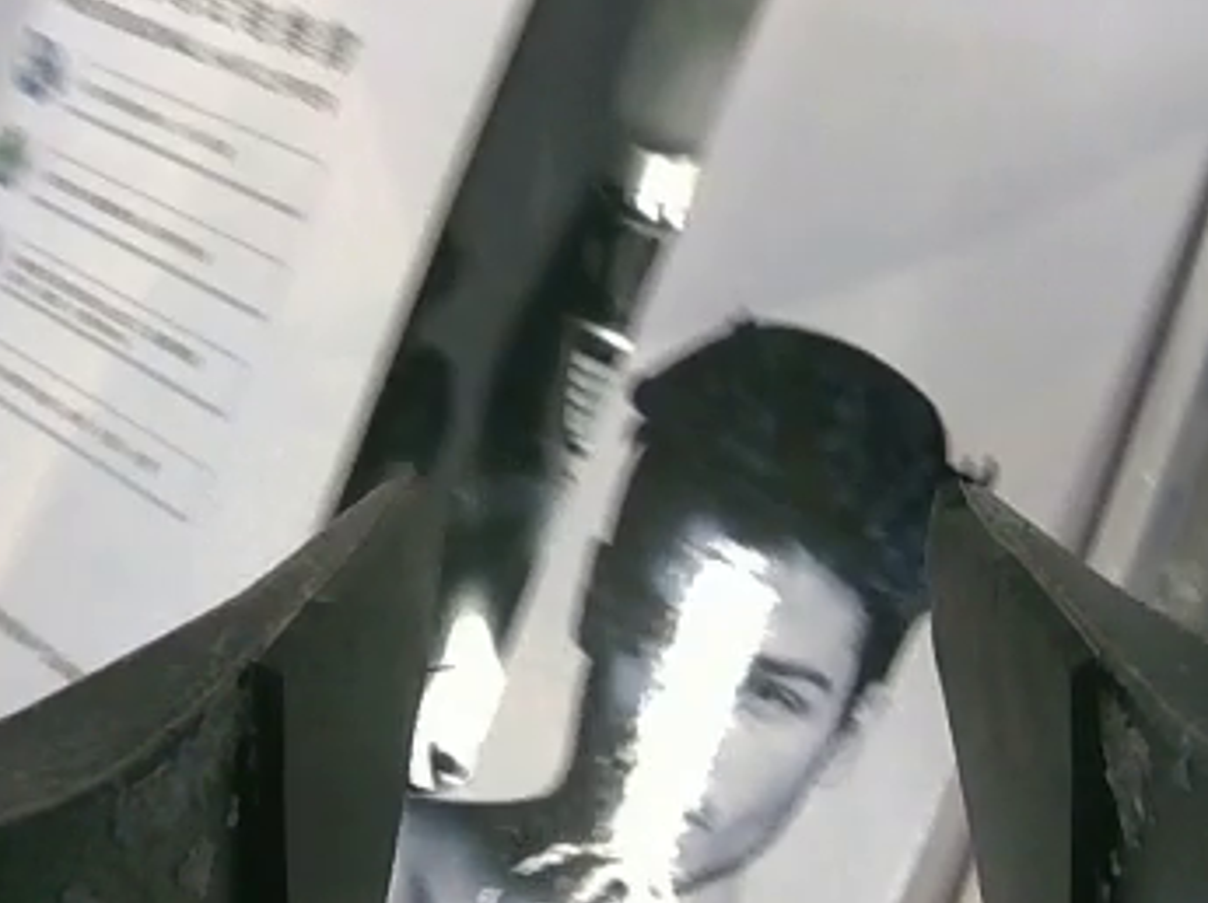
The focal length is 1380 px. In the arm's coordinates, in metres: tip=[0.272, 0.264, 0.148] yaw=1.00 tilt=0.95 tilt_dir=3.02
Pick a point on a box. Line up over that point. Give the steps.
Box: pixel (702, 183)
Going straight down, the gripper lands at: (902, 449)
Gap right in the image ≈ -0.035 m
Gap up in the image ≈ 0.040 m
Image right, in the arm's axes = (cos(yaw), sin(yaw)) = (cos(1.00), sin(1.00)) = (0.540, 0.841)
Image up, in the arm's axes = (-sin(yaw), cos(yaw)) = (-0.841, 0.540)
Move = gap right × image right + gap up × image up = -0.035 × (0.540, 0.841) + 0.040 × (-0.841, 0.540) = (-0.053, -0.008) m
Target = tip + move = (0.272, 0.264) + (-0.053, -0.008) = (0.219, 0.256) m
Distance to move = √((-0.053)² + (-0.008)²) = 0.054 m
Already lined up (within 0.02 m)? 0.054 ≥ 0.02, so no
